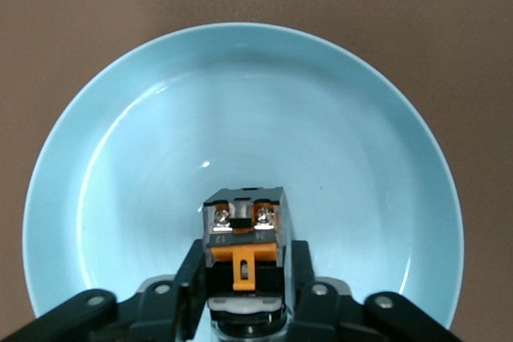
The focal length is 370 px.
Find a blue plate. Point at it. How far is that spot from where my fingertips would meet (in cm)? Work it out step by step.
Where the fingertips would meet: pixel (249, 273), depth ~ 16.4 cm
Blue plate: pixel (209, 108), depth ~ 16.5 cm
Ahead = object depth - fingertip depth = 16.5 - 16.4 = 0.1 cm
Right of the fingertips ~ -1.8 cm
Down from the fingertips ~ -7.4 cm
Distance = sqrt(ahead**2 + right**2 + down**2) = sqrt(0.1**2 + (-1.8)**2 + (-7.4)**2) = 7.6 cm
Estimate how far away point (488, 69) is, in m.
0.165
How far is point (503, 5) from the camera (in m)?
0.164
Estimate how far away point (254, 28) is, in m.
0.153
